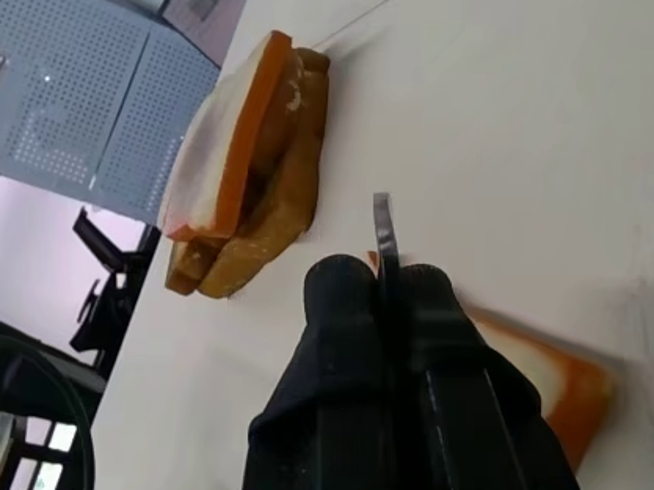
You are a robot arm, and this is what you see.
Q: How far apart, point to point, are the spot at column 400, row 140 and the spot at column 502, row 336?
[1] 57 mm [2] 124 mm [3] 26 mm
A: 2
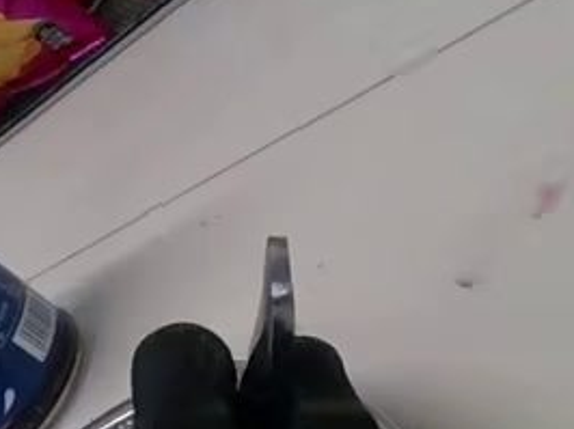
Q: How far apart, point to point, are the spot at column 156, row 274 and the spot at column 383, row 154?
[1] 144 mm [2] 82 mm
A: 2
